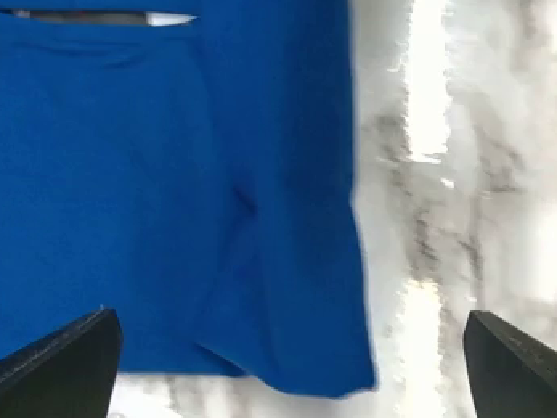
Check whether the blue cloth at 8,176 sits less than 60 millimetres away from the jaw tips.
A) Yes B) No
B
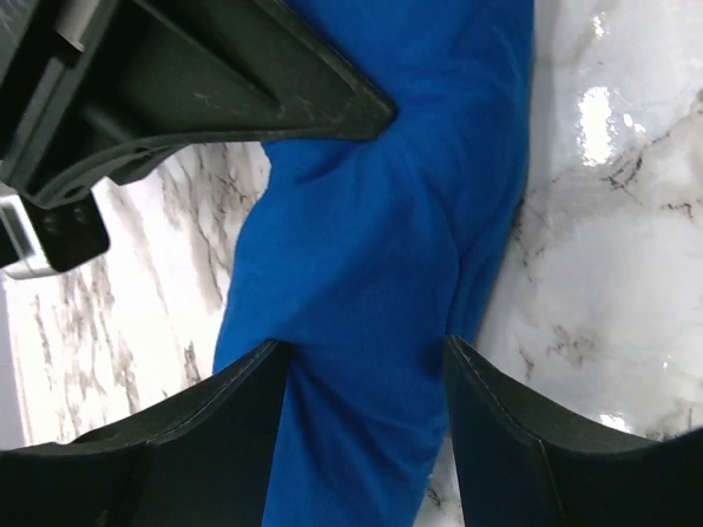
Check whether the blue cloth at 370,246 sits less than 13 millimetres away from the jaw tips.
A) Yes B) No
B
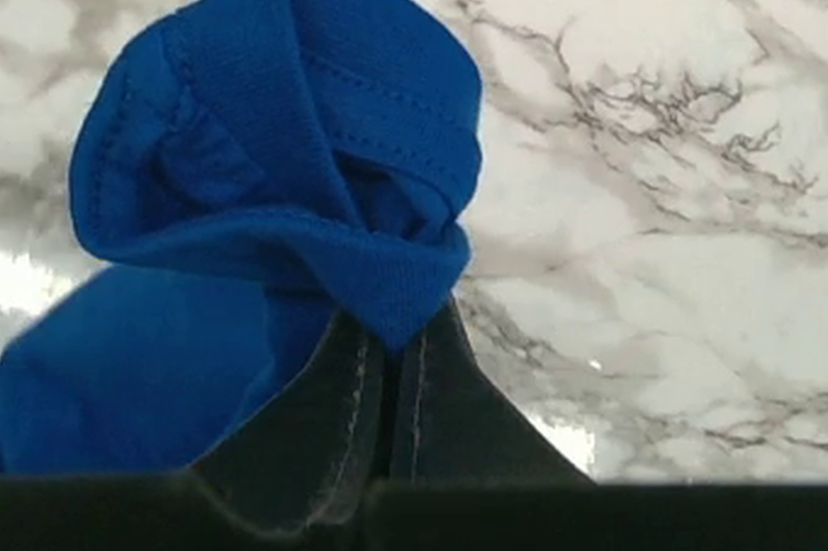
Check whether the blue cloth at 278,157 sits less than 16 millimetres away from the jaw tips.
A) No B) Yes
A
